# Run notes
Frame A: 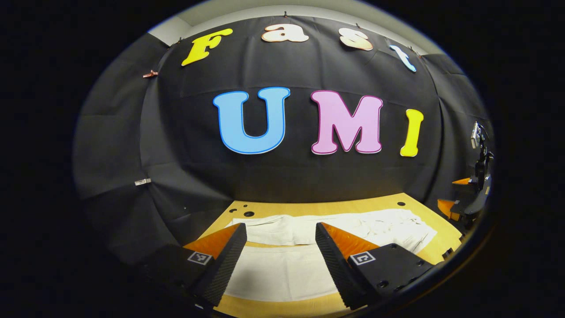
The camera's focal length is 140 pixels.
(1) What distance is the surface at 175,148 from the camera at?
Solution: roughly 59 cm
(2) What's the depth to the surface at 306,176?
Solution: roughly 65 cm
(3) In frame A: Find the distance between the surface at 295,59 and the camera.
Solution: roughly 45 cm
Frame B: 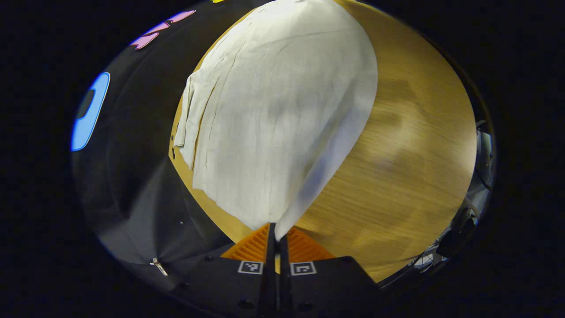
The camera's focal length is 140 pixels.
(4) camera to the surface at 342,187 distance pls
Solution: roughly 11 cm
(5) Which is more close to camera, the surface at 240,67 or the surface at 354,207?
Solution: the surface at 354,207
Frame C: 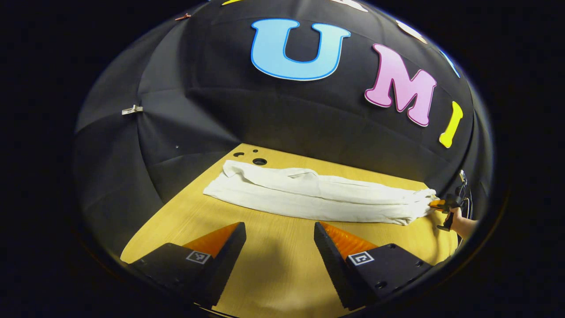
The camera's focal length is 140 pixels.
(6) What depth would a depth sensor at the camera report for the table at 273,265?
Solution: roughly 19 cm
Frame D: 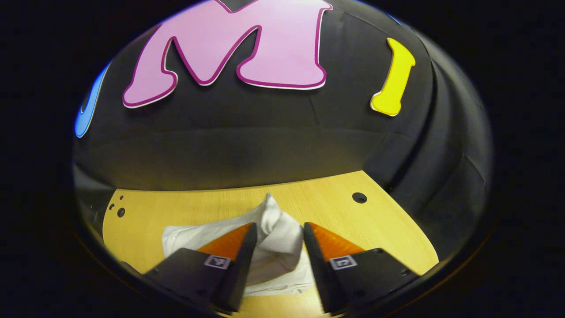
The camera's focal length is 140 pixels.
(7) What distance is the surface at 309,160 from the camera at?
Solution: roughly 35 cm
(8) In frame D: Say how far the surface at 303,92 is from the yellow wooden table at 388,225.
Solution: roughly 45 cm
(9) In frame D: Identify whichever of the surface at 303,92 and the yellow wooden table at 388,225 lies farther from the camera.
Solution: the yellow wooden table at 388,225
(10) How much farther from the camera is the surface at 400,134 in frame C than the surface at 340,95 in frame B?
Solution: 31 cm
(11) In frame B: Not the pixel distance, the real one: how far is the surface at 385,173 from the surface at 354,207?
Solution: roughly 4 cm
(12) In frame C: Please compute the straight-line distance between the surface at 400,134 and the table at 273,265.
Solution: roughly 64 cm
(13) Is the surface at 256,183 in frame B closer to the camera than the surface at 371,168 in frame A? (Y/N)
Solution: Y
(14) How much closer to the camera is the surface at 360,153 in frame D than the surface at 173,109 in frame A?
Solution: 13 cm
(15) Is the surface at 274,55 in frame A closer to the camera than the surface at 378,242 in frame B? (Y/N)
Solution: N
